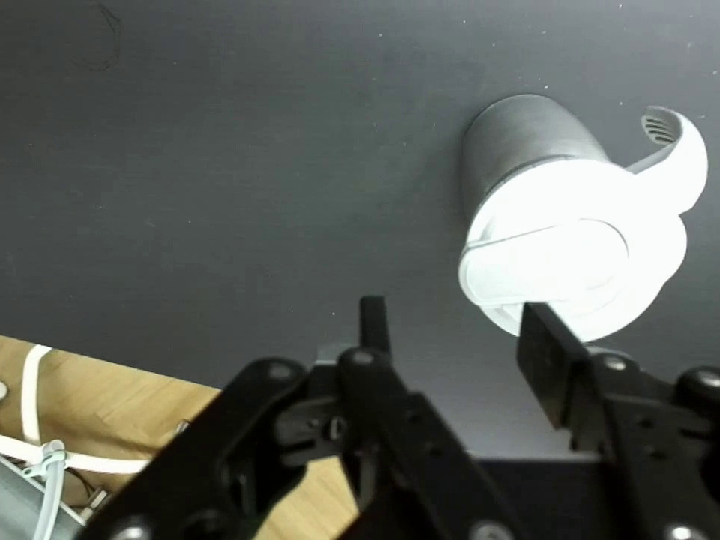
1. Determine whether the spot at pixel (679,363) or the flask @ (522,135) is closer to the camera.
the flask @ (522,135)
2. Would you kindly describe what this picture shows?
A black robotic gripper is reaching towards a grey mug with a white lid and handle on a dark tabletop, with a wooden floor and some white cables visible at the lower left.
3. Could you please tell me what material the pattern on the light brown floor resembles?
Wood
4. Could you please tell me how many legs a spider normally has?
A spider normally has eight legs.
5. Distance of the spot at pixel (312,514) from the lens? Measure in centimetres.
~179.0 cm
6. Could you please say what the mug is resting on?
A dark tabletop
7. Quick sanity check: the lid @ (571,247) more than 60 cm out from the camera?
no
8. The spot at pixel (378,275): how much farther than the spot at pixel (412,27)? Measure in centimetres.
~9.5 cm
